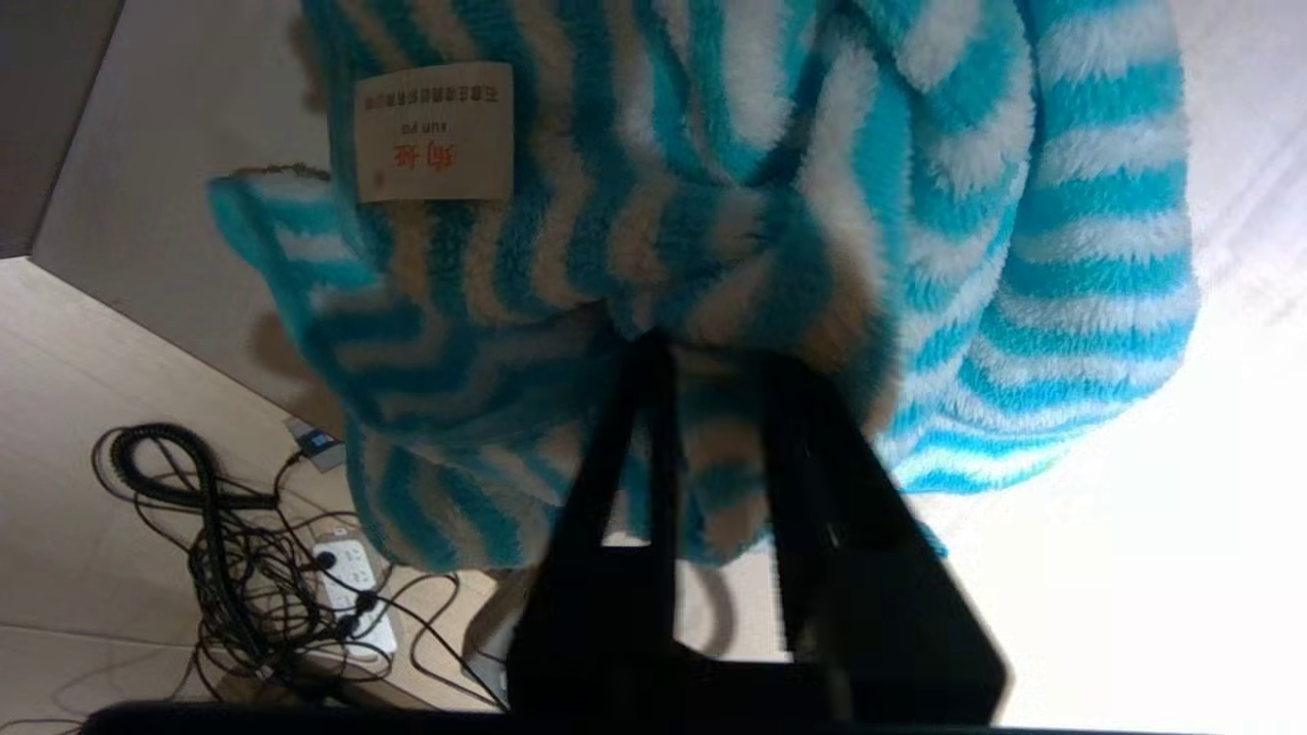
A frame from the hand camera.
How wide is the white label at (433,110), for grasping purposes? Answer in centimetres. The white label at (433,110): about 2.8 centimetres.
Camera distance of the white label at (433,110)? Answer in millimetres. 146 millimetres or so.
